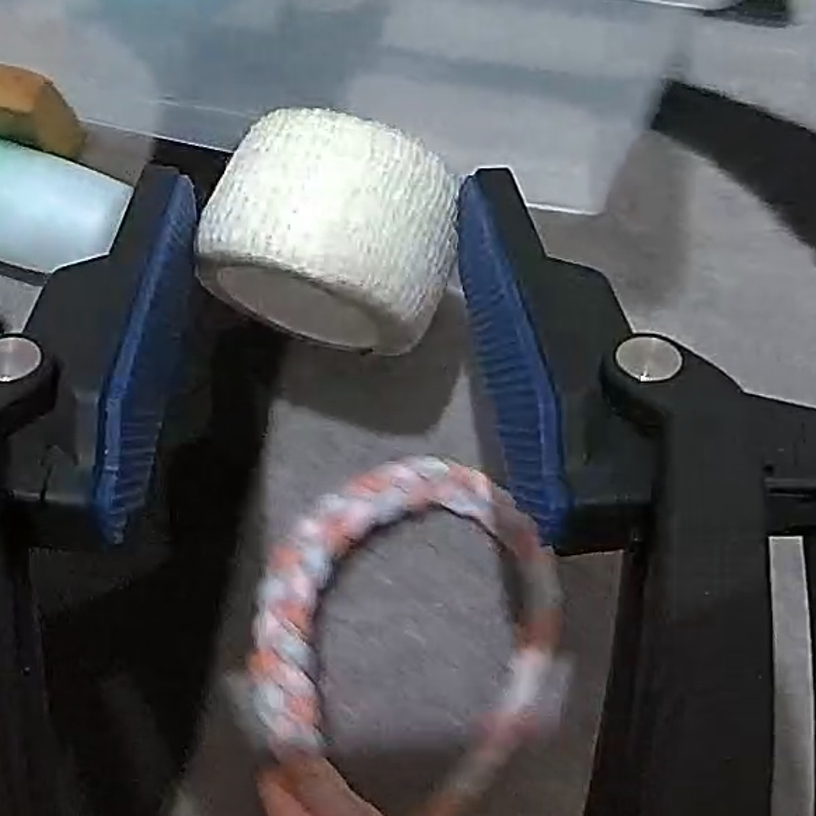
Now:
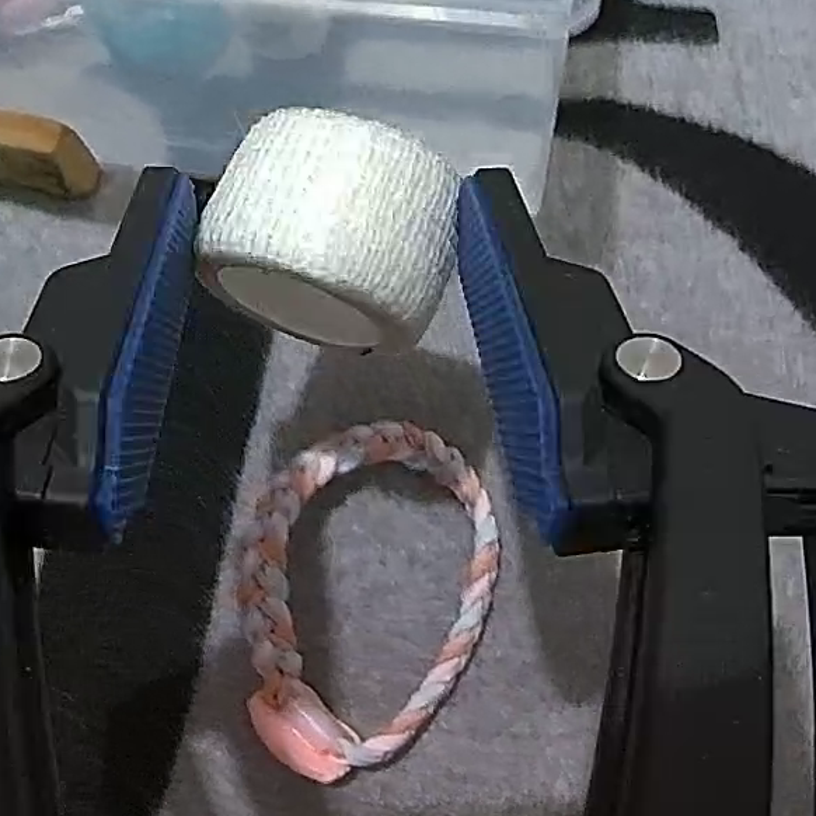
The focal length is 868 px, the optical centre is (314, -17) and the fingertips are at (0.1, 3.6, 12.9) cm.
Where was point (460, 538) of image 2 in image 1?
[508, 593]
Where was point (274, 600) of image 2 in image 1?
[293, 671]
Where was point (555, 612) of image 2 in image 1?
[594, 650]
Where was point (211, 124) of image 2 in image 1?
[215, 87]
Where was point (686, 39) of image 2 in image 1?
[757, 20]
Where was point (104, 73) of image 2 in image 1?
[93, 18]
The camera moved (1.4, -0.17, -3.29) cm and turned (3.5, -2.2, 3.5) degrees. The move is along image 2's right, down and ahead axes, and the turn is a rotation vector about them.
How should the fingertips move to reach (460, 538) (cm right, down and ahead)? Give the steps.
Match in image 1: (508, 593)
Lens distortion: too large to triangulate
Depth ≈ 13.8 cm
Right of the camera ≈ 2.8 cm
Down from the camera ≈ 10.5 cm
Offset = (right, down, depth) - fingertips = (2.8, 10.5, 13.8) - (0.1, 3.6, 12.9) = (2.7, 6.9, 0.9) cm
Between the fingers? no
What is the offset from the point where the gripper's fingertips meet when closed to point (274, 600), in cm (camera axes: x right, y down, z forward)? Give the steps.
Match in image 1: (293, 671)
Lens distortion: too large to triangulate
Depth ≈ 12.3 cm
Right of the camera ≈ -0.7 cm
Down from the camera ≈ 10.8 cm
Offset = (right, down, depth) - fingertips = (-0.7, 10.8, 12.3) - (0.1, 3.6, 12.9) = (-0.8, 7.2, -0.6) cm
Between the fingers? no
